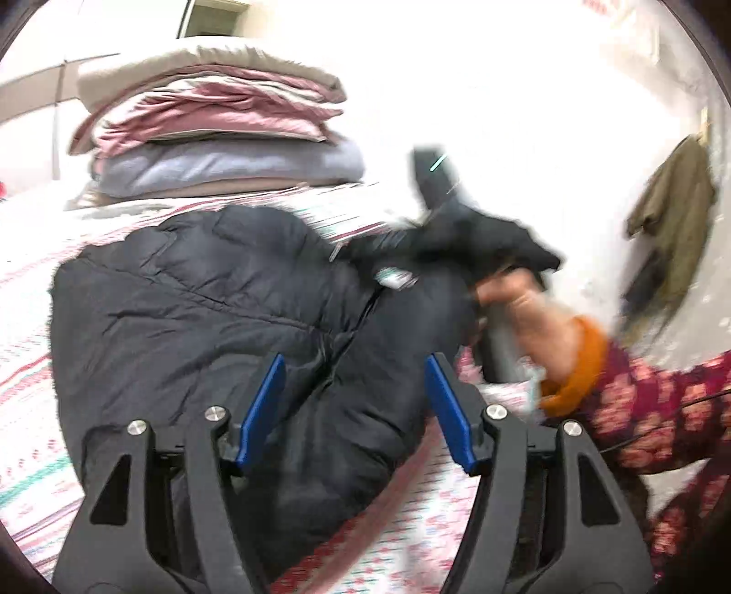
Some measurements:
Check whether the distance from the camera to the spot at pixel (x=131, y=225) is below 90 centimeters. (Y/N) Y
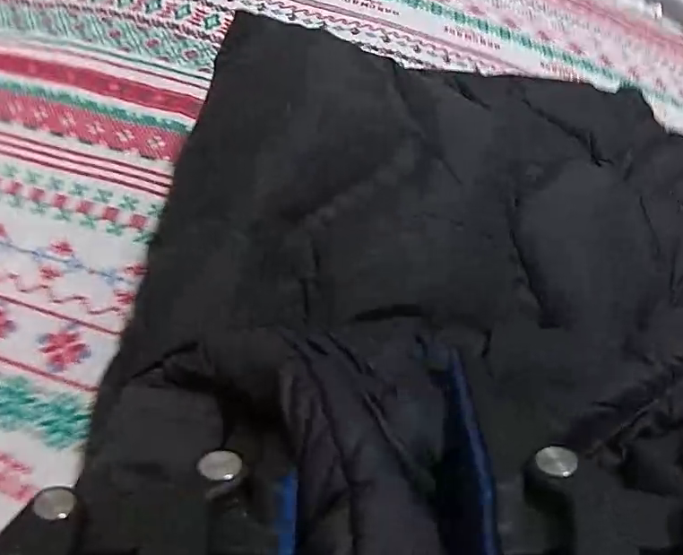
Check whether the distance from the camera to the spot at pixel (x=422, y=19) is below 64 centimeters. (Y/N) Y
